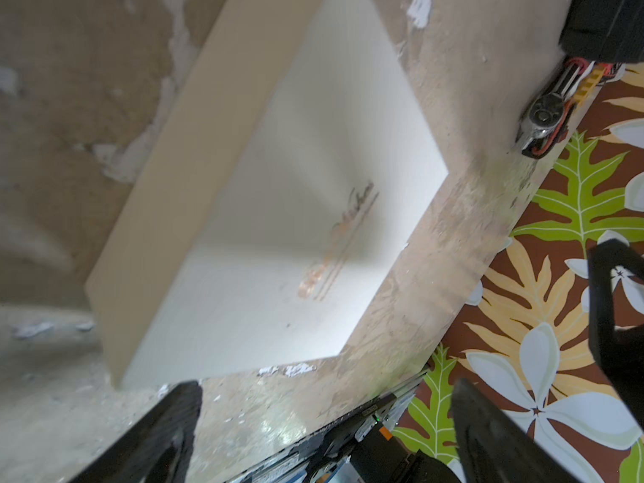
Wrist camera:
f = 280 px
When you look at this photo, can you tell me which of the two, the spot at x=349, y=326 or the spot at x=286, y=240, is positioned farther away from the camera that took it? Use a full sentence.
Looking at the spot at x=349, y=326 and the spot at x=286, y=240, the one further back is the spot at x=349, y=326.

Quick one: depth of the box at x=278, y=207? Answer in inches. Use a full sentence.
The box at x=278, y=207 sits 2.6 inches from the camera.

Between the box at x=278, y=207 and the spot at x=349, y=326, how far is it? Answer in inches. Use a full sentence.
The direct distance between the spot at x=349, y=326 and the box at x=278, y=207 works out to 3.0 inches.

